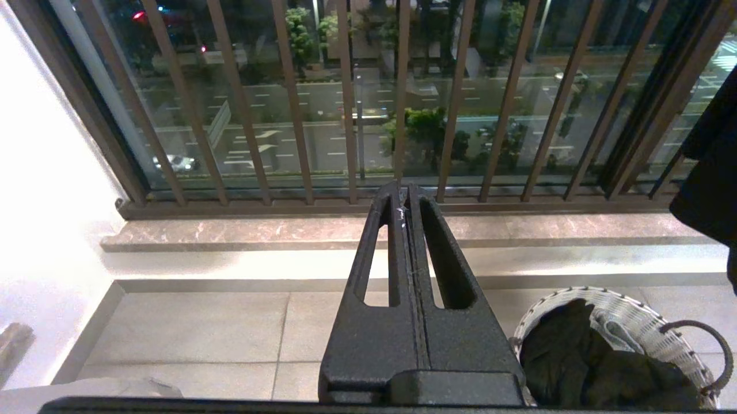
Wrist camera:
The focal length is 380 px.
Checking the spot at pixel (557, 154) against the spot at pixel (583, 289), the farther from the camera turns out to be the spot at pixel (557, 154).
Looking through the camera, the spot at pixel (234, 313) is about 1249 mm away.
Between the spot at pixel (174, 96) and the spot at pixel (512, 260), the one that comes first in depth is the spot at pixel (174, 96).
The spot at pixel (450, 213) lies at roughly 1143 mm from the camera.
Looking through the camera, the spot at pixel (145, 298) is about 1295 mm away.
